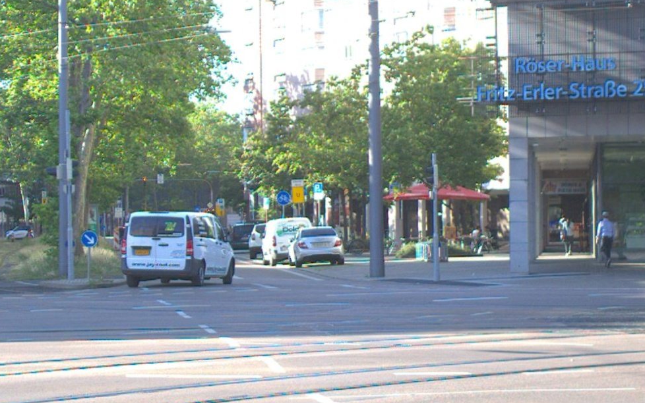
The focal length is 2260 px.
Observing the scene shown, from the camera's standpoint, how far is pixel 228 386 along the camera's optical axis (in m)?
21.6

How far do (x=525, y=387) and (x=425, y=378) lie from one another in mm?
1753

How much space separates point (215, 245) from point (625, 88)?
13.8 meters

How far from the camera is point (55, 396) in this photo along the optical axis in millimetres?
21053

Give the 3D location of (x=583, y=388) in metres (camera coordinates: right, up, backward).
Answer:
(2.41, -1.71, -20.85)

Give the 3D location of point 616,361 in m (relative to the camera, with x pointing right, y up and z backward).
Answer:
(3.26, -1.76, -25.03)

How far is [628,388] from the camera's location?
2063 cm

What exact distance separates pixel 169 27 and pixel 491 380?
182ft

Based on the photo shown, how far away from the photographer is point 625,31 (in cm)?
6395

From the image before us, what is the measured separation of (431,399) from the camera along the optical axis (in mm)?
19771

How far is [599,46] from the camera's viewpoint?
64.2 meters

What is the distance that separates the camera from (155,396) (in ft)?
67.5

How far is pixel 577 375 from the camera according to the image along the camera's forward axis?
2306 cm

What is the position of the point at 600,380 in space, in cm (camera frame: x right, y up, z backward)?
(267, -172, -2175)

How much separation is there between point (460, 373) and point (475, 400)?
3699mm

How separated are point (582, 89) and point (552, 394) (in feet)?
143

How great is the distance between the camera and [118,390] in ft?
70.3

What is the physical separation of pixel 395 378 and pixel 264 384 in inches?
54.7
